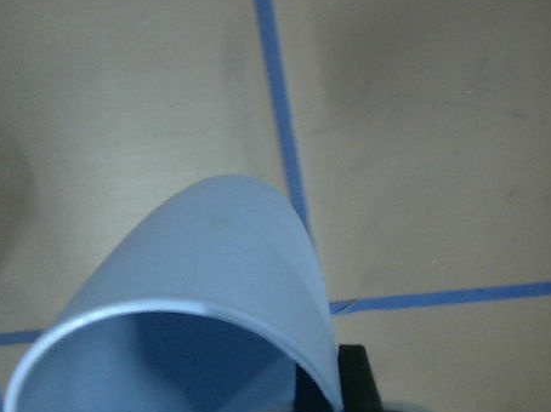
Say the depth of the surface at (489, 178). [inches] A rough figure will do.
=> 13 inches
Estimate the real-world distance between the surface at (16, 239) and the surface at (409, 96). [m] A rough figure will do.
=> 0.26 meters
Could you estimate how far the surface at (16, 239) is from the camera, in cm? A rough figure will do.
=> 37 centimeters
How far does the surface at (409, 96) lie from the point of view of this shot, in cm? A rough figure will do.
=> 31 centimeters
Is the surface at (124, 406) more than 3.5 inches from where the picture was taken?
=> Yes
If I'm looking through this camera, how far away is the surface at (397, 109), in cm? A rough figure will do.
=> 31 centimeters
